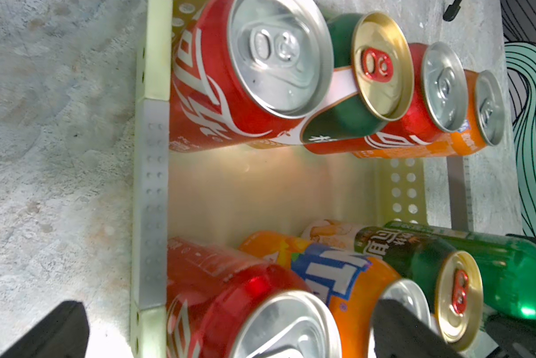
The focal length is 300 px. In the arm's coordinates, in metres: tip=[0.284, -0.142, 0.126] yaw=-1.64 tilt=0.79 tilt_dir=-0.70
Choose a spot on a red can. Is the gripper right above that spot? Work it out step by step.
Red can: at (253, 55)
Where the gripper would land: (185, 284)
Gap right in the picture ≈ 0.011 m
Gap up in the picture ≈ 0.083 m
Picture right, in the arm's axes = (cos(yaw), sin(yaw)) = (cos(-1.64), sin(-1.64)) = (-0.069, -0.998)
Picture up, in the arm's axes = (-sin(yaw), cos(yaw)) = (0.998, -0.069)
Move = gap right × picture right + gap up × picture up = 0.011 × (-0.069, -0.998) + 0.083 × (0.998, -0.069) = (0.082, -0.017) m
Target = tip + move = (0.284, -0.142) + (0.082, -0.017) = (0.366, -0.159) m
Distance to move = √(0.082² + (-0.017)²) = 0.084 m
Lined up (within 0.02 m)? 0.084 ≥ 0.02, so no
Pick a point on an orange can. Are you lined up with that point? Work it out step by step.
Orange can: at (351, 280)
Where the gripper would land: (185, 284)
Gap right in the picture ≈ 0.077 m
Gap up in the picture ≈ -0.004 m
Picture right, in the arm's axes = (cos(yaw), sin(yaw)) = (cos(-1.64), sin(-1.64)) = (-0.069, -0.998)
Picture up, in the arm's axes = (-sin(yaw), cos(yaw)) = (0.998, -0.069)
Move = gap right × picture right + gap up × picture up = 0.077 × (-0.069, -0.998) + (-0.004) × (0.998, -0.069) = (-0.009, -0.077) m
Target = tip + move = (0.284, -0.142) + (-0.009, -0.077) = (0.275, -0.219) m
Distance to move = √((-0.009)² + (-0.077)²) = 0.078 m
Lined up (within 0.02 m)? 0.078 ≥ 0.02, so no
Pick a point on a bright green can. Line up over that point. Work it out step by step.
Bright green can: at (526, 278)
Where the gripper would land: (185, 284)
Gap right in the picture ≈ 0.214 m
Gap up in the picture ≈ -0.016 m (measured in the arm's xy plane; from this camera angle, the point appears above the landing spot)
Picture right, in the arm's axes = (cos(yaw), sin(yaw)) = (cos(-1.64), sin(-1.64)) = (-0.069, -0.998)
Picture up, in the arm's axes = (-sin(yaw), cos(yaw)) = (0.998, -0.069)
Move = gap right × picture right + gap up × picture up = 0.214 × (-0.069, -0.998) + (-0.016) × (0.998, -0.069) = (-0.031, -0.212) m
Target = tip + move = (0.284, -0.142) + (-0.031, -0.212) = (0.253, -0.354) m
Distance to move = √((-0.031)² + (-0.212)²) = 0.214 m
Already lined up (within 0.02 m)? 0.214 ≥ 0.02, so no
